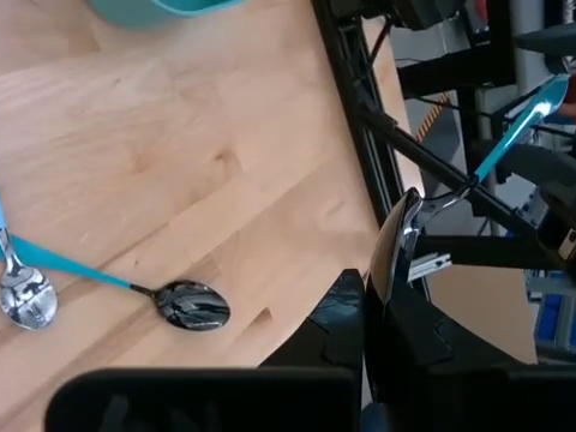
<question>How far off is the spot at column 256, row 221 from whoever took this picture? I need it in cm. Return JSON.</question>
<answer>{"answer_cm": 42.0}</answer>
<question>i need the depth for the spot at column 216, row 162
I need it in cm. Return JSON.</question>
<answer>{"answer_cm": 38.3}</answer>
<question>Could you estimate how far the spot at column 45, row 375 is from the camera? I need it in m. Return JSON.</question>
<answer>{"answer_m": 0.280}</answer>
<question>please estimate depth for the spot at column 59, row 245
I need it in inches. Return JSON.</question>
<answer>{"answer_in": 11.3}</answer>
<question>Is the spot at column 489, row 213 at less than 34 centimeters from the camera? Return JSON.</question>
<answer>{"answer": false}</answer>
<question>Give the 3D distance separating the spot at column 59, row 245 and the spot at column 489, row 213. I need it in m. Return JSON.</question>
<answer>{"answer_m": 0.467}</answer>
